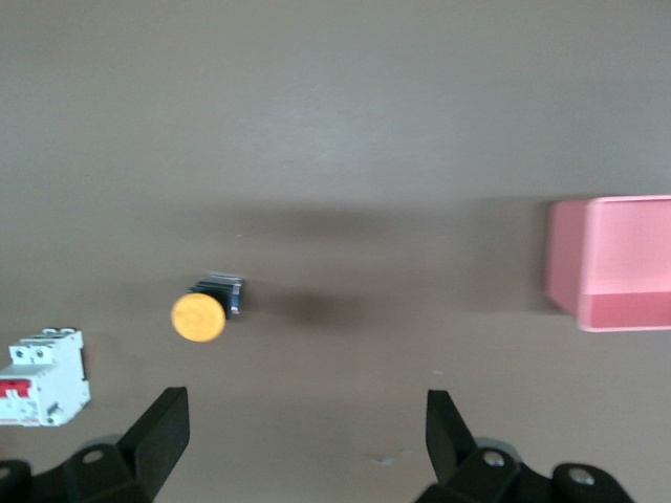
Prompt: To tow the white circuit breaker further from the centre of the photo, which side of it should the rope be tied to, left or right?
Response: Left.

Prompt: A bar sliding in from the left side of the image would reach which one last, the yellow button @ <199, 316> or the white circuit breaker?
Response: The yellow button.

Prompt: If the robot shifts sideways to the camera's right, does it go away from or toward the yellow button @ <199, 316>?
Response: Away from.

